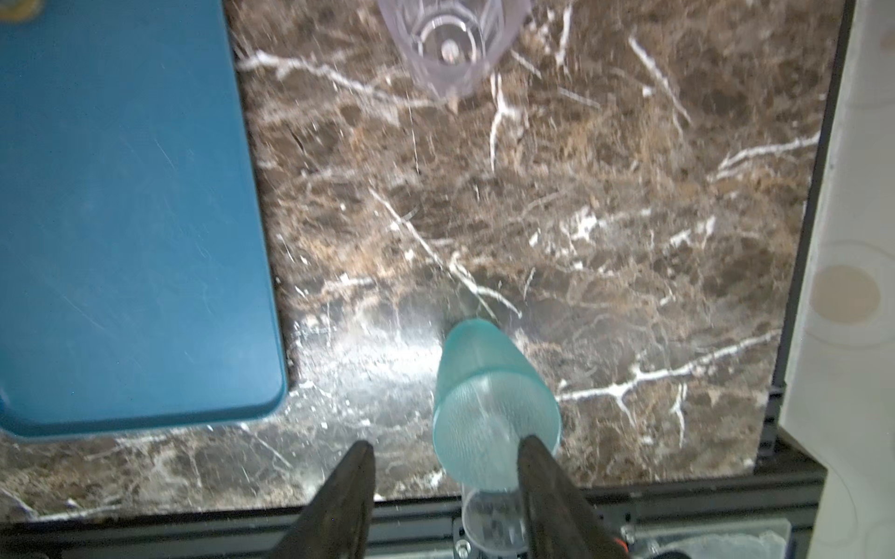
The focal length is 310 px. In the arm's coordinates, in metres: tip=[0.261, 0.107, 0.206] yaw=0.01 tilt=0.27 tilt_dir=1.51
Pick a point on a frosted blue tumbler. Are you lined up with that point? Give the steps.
Frosted blue tumbler: at (495, 402)
Spot straight below the gripper: (439, 291)
Offset right in the picture ≈ 0.031 m
Offset up in the picture ≈ -0.033 m
Picture right, in the arm's axes = (cos(yaw), sin(yaw)) = (cos(0.01), sin(0.01)) = (1.000, 0.010)
Picture up, in the arm's axes = (-sin(yaw), cos(yaw)) = (-0.010, 1.000)
Move = offset right × picture right + offset up × picture up = 0.031 × (1.000, 0.010) + (-0.033) × (-0.010, 1.000) = (0.031, -0.033) m
New position = tip + move = (0.261, 0.107) + (0.031, -0.033) = (0.292, 0.074) m
Distance to move = √(0.031² + (-0.033)²) = 0.045 m
Lined up (within 0.02 m)? 0.045 ≥ 0.02, so no
